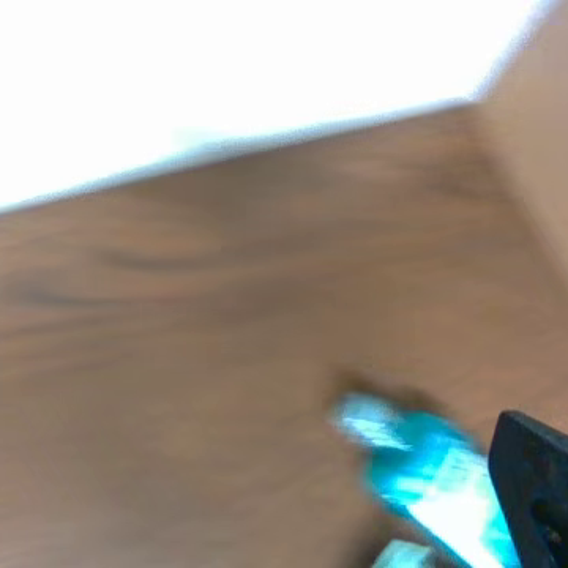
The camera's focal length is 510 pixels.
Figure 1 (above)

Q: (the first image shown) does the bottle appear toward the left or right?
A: right
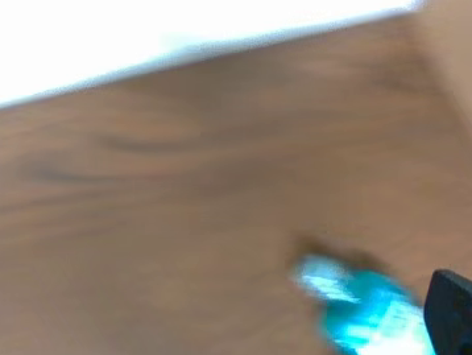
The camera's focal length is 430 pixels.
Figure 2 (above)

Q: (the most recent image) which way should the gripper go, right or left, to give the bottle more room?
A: left
